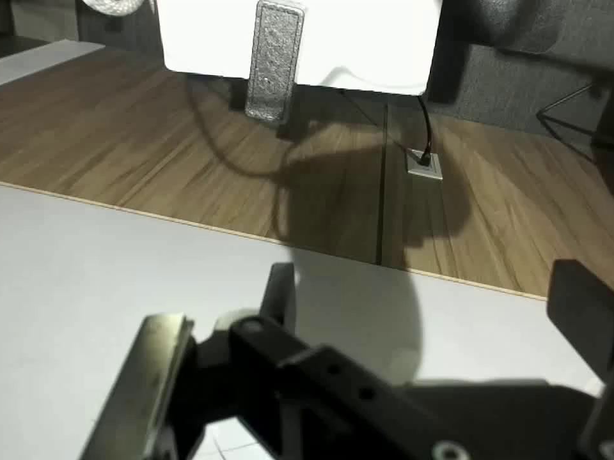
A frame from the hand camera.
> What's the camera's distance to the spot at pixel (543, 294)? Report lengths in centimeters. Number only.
71.0
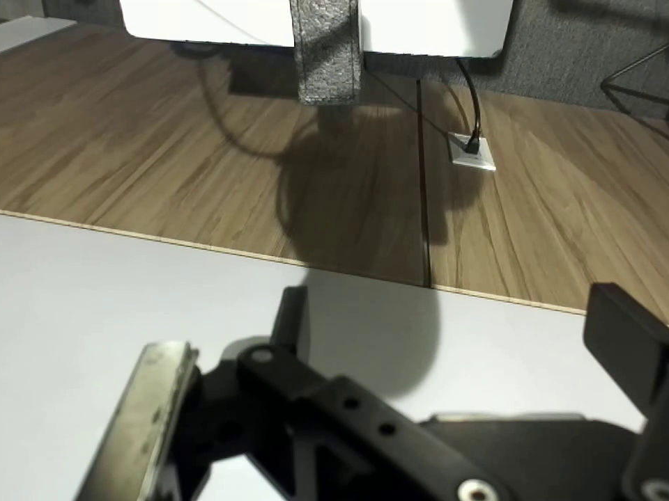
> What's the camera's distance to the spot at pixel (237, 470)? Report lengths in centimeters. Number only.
43.4
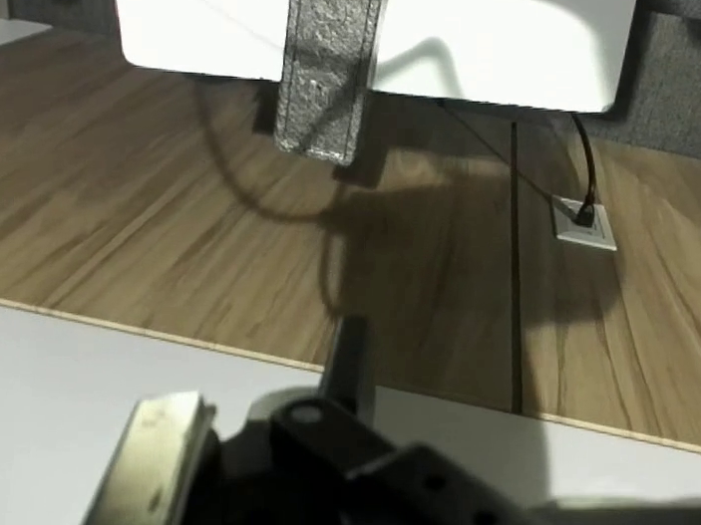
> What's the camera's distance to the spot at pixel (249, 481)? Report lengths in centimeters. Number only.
11.4
